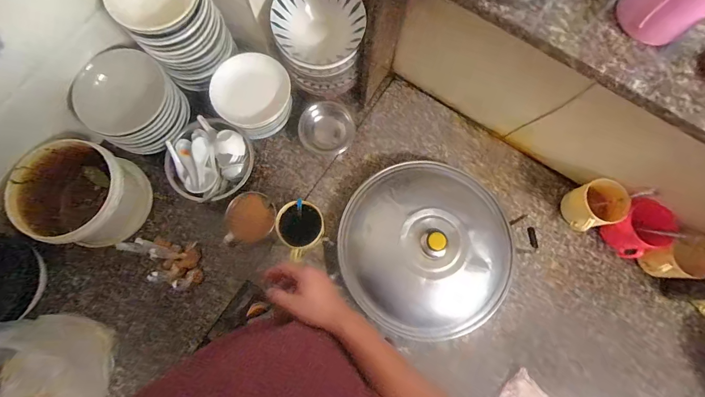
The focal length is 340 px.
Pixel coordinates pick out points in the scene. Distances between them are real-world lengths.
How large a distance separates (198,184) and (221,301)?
27.0cm

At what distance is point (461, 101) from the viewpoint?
3.166 feet

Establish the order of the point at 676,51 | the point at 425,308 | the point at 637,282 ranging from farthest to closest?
the point at 637,282 → the point at 425,308 → the point at 676,51

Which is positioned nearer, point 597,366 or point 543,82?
point 597,366

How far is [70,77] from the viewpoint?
2.287 ft

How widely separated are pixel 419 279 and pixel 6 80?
85.1cm

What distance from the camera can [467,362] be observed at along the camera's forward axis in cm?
73.9

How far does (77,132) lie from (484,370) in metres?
1.039

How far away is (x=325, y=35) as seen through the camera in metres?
0.753

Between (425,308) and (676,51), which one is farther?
(425,308)

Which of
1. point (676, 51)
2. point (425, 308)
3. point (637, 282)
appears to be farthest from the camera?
point (637, 282)

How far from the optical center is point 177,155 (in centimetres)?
77.4

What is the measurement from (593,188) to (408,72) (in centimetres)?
53.4

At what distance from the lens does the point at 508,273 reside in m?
0.752

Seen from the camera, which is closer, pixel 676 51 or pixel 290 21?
pixel 676 51

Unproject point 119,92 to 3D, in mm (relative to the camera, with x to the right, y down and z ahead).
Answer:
(-509, -231, 741)

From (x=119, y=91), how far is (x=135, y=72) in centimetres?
5.4

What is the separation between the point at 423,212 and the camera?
2.352ft

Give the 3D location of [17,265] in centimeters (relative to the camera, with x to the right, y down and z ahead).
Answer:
(-69.3, 13.8, 69.9)

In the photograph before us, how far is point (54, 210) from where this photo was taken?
0.765 metres

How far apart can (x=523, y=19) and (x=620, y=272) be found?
68.3 centimetres

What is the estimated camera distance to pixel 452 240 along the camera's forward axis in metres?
0.705

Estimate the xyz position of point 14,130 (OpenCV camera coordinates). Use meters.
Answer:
(-0.668, -0.134, 0.669)
